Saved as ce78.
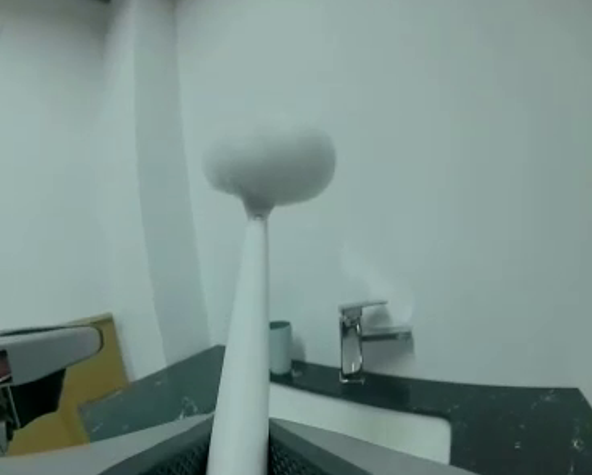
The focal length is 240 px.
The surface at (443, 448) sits 29.5 cm from the camera.
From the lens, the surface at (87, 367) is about 66.7 cm away.
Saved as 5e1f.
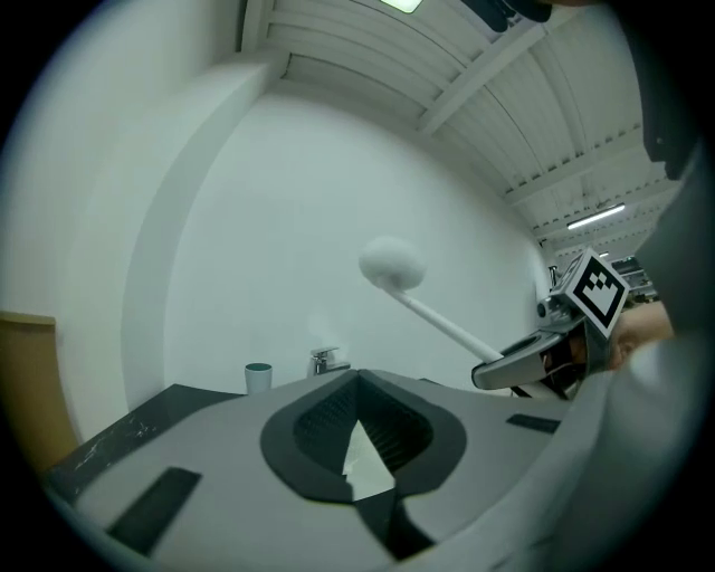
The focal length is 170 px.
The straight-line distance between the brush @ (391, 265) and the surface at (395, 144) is 127.7 cm.
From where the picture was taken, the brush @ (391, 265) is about 24.4 cm away.
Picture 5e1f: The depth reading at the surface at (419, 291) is 85.5 cm.
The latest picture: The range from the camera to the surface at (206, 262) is 48.4 cm.
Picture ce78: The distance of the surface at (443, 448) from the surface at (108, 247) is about 120.7 cm.
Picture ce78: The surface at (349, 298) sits 59.4 cm from the camera.
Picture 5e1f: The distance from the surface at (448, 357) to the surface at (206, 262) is 126.4 cm.
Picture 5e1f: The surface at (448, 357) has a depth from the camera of 88.5 cm.
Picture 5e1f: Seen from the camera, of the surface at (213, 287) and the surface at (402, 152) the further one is the surface at (402, 152).
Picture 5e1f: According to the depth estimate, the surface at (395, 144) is 100.1 cm from the camera.
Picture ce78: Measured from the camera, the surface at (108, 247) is 82.6 cm away.
